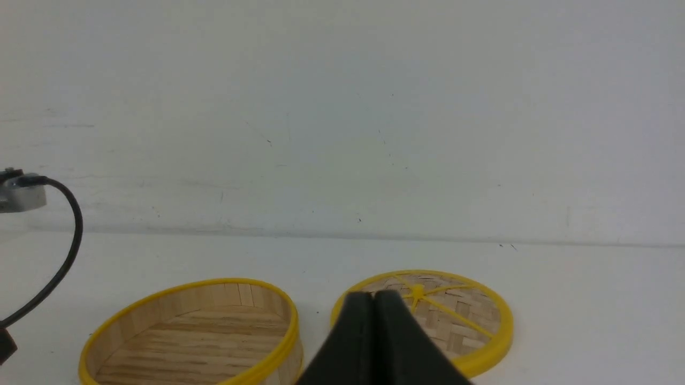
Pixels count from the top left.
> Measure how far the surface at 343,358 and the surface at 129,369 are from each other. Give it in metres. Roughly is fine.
0.52
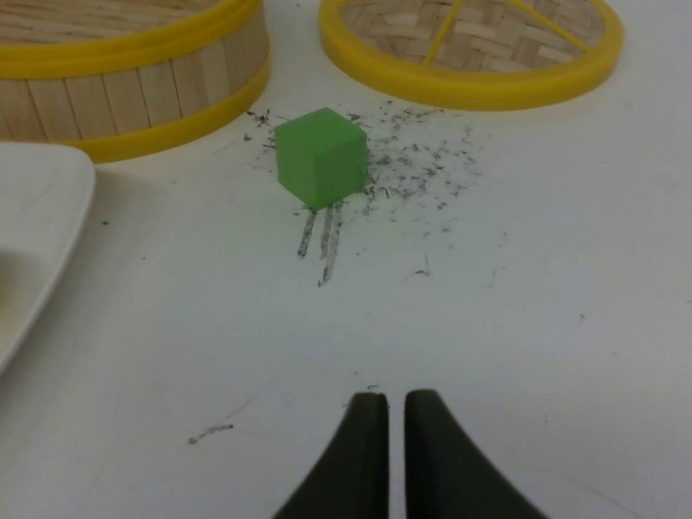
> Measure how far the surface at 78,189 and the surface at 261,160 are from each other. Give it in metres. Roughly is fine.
0.10
